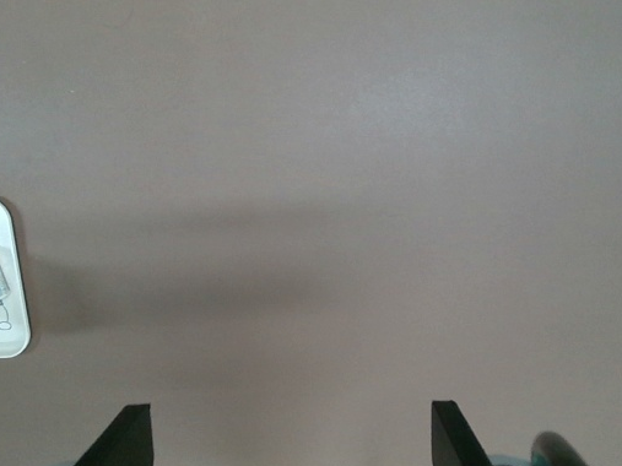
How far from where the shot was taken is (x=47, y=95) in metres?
0.59

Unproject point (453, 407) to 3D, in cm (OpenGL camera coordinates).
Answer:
(4.1, -5.1, -13.6)

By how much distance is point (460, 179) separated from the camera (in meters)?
0.58

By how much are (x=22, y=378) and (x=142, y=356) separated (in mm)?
177

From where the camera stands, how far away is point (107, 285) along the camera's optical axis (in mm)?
632

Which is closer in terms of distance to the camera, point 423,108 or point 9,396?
point 423,108

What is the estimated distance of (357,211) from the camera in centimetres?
59.7

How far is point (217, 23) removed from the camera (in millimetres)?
568

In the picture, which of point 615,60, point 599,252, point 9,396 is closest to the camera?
point 615,60

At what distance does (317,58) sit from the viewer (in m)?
0.57

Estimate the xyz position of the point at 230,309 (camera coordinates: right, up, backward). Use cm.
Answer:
(-10.7, -10.1, -62.8)

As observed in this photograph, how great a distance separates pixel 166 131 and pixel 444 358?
0.46 metres

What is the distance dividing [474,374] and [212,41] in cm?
54.0

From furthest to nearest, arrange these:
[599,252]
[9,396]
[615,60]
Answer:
[9,396]
[599,252]
[615,60]

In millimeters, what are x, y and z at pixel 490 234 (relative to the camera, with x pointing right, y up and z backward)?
(226, -2, -592)

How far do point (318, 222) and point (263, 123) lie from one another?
0.14m

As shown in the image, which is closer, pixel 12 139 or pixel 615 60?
pixel 615 60

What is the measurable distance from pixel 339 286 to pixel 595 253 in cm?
32.8

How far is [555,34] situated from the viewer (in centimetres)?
54.7

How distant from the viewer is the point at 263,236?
0.61 m

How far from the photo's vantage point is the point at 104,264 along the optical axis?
0.63m

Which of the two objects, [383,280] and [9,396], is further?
[9,396]

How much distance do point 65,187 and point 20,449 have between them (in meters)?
0.39
